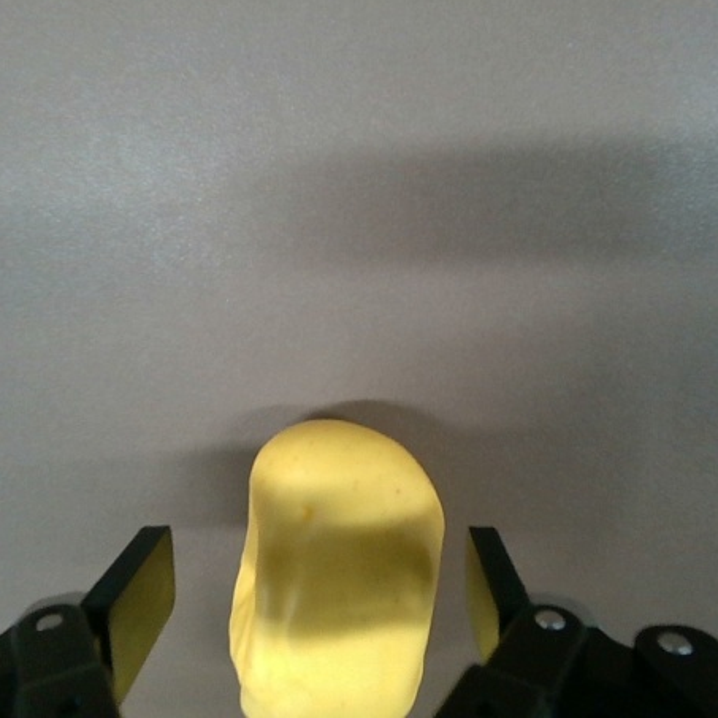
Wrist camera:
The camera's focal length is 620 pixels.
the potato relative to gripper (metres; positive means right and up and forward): 0.005, 0.004, -0.009
